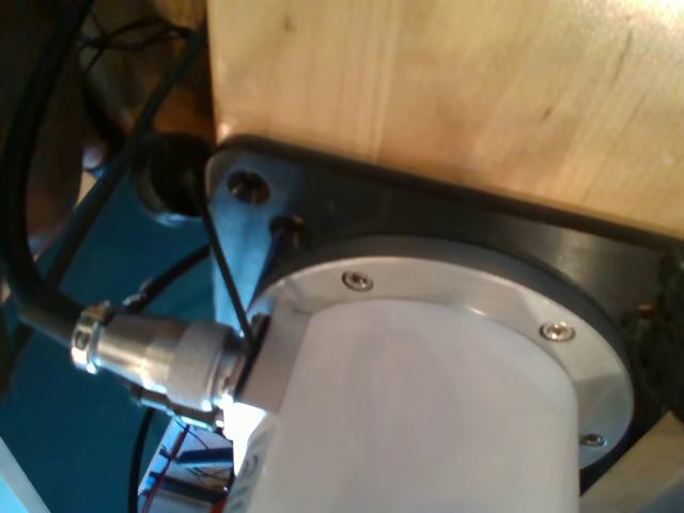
What's the range from the camera to point (325, 227)? Give it in meters.
0.172

Let me know the depth of the metal connector located at (161, 358). Give it in meters.
0.182

Say the depth of the wooden board located at (449, 87). Give it in meters.
0.138

Which is the closer of the two, point (549, 155) or point (600, 45)?
point (600, 45)

depth check: point (187, 188) vs point (632, 100), which is farther
point (187, 188)

What's the length of the vector from point (547, 186) to point (187, 188)? Give it in meters.
0.093

